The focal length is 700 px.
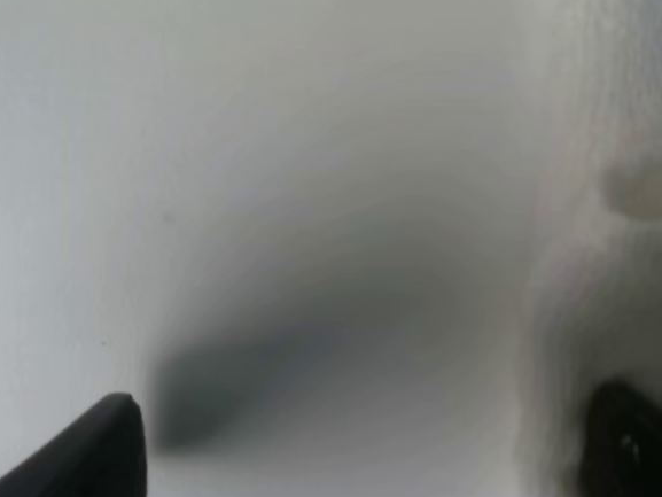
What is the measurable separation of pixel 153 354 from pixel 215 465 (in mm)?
24

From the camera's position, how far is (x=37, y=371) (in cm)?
12.7

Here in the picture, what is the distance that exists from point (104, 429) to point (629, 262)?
8.2cm

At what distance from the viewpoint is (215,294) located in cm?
12.3

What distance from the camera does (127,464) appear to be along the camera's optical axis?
0.10m

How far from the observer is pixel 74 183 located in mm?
119

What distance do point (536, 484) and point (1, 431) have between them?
0.321 feet

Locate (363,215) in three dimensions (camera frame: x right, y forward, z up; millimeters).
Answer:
(5, 119, 6)

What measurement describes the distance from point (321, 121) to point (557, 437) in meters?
0.07

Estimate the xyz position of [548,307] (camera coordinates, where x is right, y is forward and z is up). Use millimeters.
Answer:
(36, 117, -10)

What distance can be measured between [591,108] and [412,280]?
40 millimetres

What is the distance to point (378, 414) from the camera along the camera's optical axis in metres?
0.13

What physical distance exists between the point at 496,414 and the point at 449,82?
0.195 feet

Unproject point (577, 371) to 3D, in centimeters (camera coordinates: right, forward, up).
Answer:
(4.1, 11.7, -2.0)

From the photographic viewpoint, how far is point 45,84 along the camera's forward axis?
0.378 ft

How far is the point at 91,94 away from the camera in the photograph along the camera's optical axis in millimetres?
115

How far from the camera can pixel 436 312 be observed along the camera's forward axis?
12.2 centimetres

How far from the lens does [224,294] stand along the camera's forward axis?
0.402 feet
